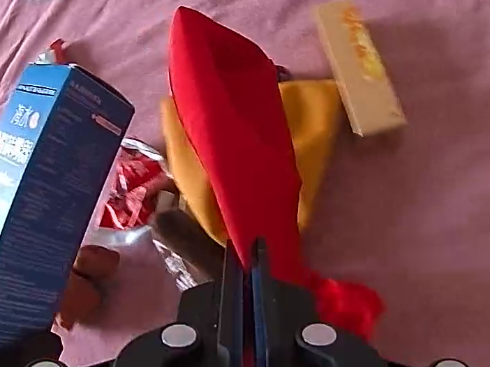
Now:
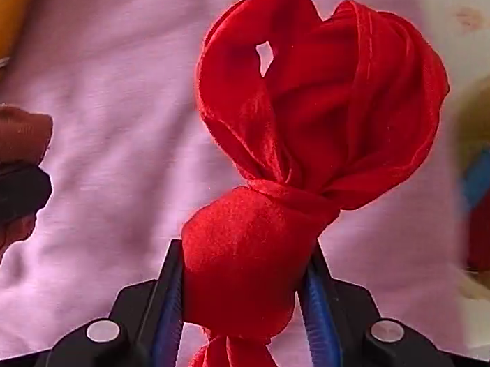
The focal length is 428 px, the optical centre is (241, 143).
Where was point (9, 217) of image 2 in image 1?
moved
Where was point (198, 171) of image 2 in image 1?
out of view
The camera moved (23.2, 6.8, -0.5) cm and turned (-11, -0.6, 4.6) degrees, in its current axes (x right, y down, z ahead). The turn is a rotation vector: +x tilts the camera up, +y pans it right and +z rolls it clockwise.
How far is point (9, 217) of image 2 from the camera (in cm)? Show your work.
In image 1: it moved, so can't triangulate
Depth by eye ≈ 13.3 cm
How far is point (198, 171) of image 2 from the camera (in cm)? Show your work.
In image 1: out of view, so can't triangulate
Depth by eye ≈ 24.1 cm
